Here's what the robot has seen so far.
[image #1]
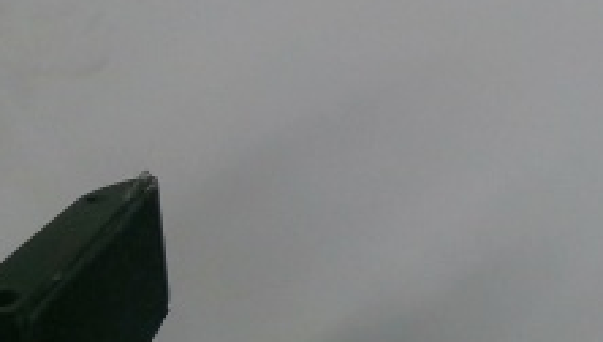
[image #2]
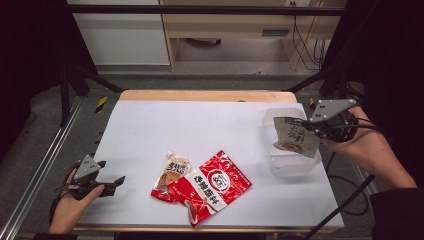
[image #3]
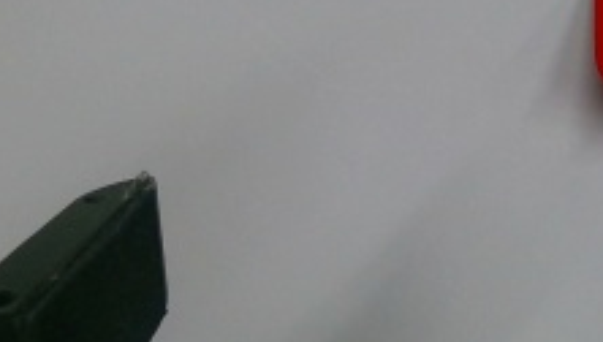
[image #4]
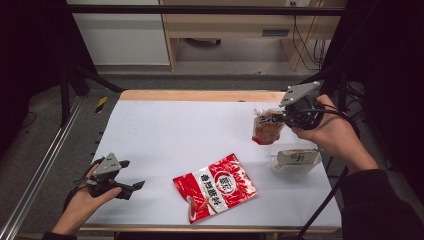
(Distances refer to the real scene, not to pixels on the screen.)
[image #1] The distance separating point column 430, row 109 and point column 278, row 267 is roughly 68 millimeters.
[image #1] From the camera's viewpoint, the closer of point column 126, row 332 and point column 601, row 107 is point column 126, row 332.
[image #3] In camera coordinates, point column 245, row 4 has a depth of 241 millimeters.
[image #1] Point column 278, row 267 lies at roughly 158 millimeters from the camera.
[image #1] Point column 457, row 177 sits 165 millimeters from the camera.
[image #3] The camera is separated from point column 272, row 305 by 171 millimeters.
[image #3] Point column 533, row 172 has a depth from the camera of 184 millimeters.
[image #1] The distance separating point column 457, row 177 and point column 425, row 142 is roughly 16 millimeters.
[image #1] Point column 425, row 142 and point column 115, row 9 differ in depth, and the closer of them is point column 425, row 142.
